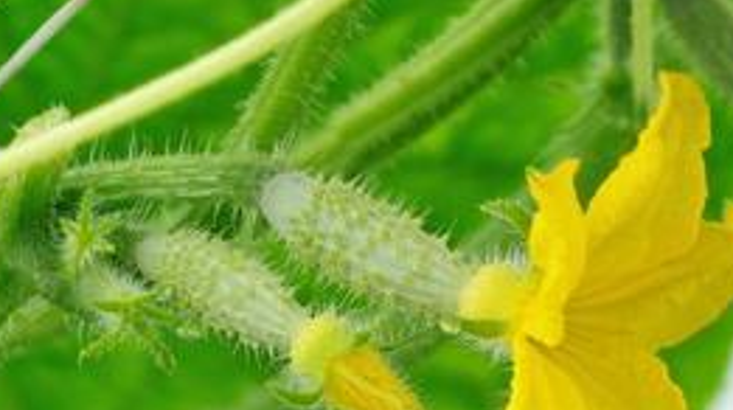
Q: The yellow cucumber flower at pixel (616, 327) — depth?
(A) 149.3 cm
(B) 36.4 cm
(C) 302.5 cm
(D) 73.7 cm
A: (B)
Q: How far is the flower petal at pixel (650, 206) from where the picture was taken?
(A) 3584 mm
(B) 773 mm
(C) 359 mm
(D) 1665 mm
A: (C)
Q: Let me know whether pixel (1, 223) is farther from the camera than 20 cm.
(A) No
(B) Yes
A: (B)
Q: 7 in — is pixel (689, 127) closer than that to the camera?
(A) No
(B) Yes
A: (A)
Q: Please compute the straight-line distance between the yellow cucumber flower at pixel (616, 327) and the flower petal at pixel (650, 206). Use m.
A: 0.012 m.
